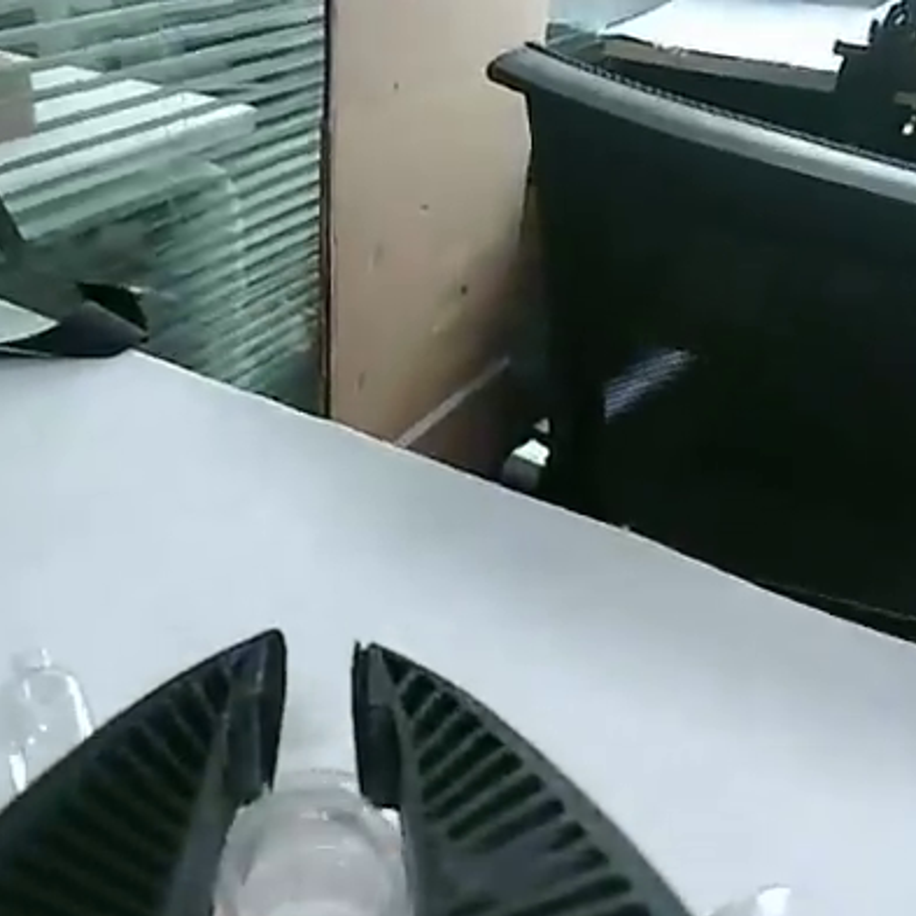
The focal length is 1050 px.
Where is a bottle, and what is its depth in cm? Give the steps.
Location: (47, 716)
Edge pixels: (6, 722), (89, 714)
Apparent span = sqrt((89 - 6)^2 + (722 - 714)^2) = 83 px
True span ≈ 3.5 cm
Depth = focal length * true span / apparent span = 1050 * 3.5 / 83 = 44.3 cm
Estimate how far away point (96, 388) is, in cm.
72.3
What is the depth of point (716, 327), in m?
0.59
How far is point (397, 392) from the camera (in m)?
1.64
